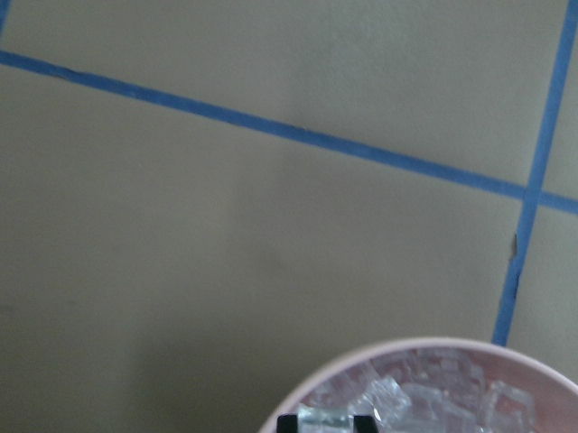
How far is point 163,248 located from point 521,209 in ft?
0.817

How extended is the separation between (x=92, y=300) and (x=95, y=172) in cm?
9.0

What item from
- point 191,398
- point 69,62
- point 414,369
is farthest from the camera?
point 69,62

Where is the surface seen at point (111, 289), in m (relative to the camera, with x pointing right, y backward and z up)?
(-0.124, -0.290, -0.052)

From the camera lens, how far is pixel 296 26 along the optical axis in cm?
30.2

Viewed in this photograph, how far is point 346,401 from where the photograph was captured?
235 mm

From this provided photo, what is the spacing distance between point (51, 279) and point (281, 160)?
0.182 m

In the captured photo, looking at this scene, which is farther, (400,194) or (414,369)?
(400,194)

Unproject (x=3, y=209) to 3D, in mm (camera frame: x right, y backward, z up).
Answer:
(-205, -297, 4)

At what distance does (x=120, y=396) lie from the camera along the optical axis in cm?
28.4

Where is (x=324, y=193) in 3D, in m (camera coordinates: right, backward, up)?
(0.024, -0.292, 0.015)

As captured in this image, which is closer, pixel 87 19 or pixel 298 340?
pixel 298 340

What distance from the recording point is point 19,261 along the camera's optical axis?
294 millimetres

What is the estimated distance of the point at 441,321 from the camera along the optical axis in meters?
0.283

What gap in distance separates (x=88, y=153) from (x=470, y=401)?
294mm

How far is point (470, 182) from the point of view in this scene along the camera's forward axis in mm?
289

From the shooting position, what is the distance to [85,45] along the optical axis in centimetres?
30.4

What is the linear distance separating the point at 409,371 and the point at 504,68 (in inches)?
8.61

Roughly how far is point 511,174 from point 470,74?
0.077 metres

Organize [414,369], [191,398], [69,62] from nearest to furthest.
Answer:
[414,369]
[191,398]
[69,62]

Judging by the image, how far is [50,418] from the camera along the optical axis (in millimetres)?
285

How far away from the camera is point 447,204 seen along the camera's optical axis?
28.9 cm
